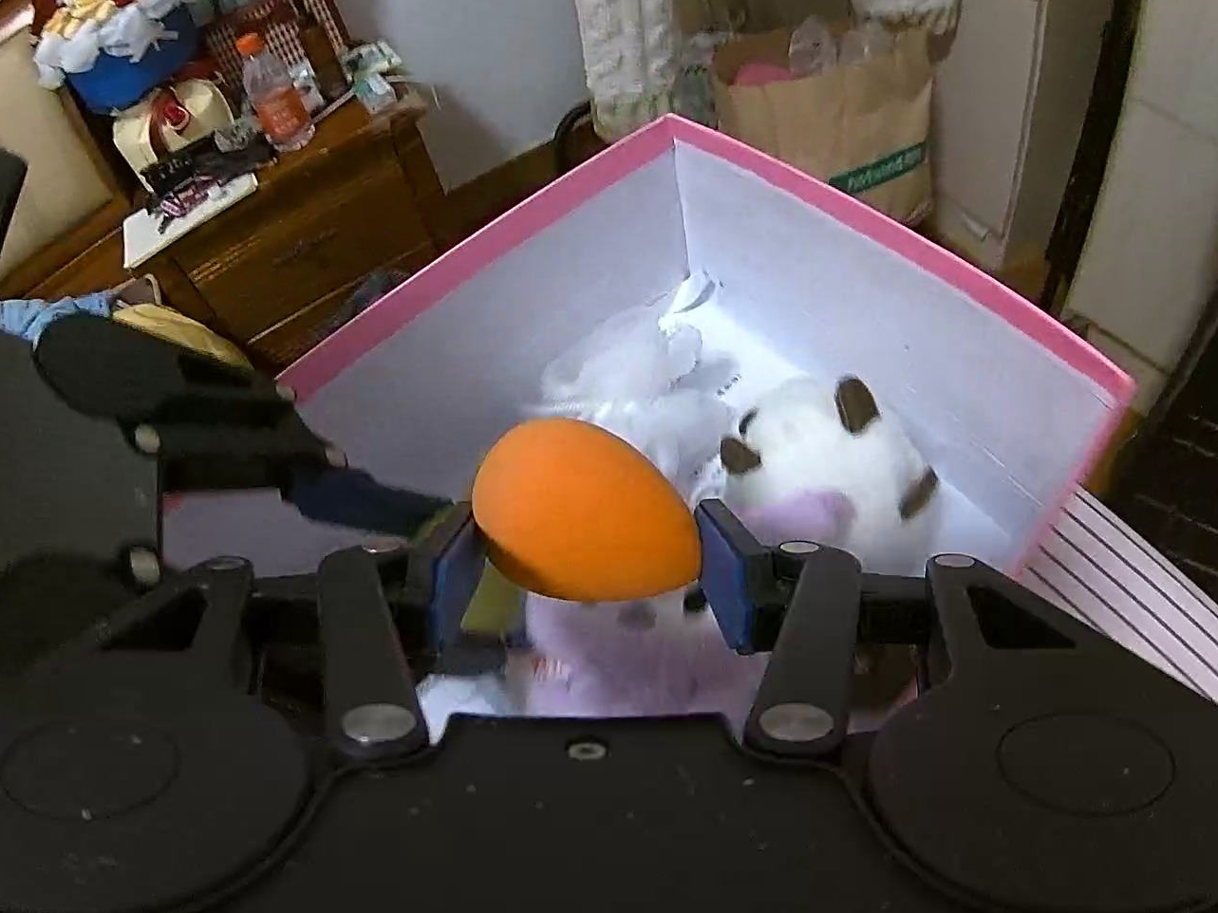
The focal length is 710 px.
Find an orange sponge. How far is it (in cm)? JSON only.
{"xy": [578, 517], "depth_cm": 13.9}
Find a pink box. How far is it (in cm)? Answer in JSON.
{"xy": [821, 287], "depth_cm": 25.7}
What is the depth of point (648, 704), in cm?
17.0
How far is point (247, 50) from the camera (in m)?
0.764
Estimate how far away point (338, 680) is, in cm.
6.8
